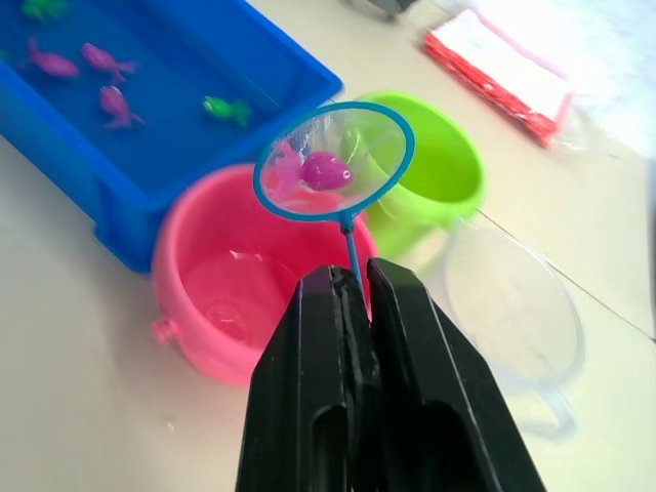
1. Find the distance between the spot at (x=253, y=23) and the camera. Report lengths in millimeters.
316 millimeters
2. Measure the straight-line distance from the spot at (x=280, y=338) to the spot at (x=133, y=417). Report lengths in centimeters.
18.5 centimeters
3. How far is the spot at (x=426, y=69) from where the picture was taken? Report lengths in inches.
20.3 inches
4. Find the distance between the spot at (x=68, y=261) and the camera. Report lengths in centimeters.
22.8 centimeters
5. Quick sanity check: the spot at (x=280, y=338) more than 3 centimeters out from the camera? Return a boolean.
true
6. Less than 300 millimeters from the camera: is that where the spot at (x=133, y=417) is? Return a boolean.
true
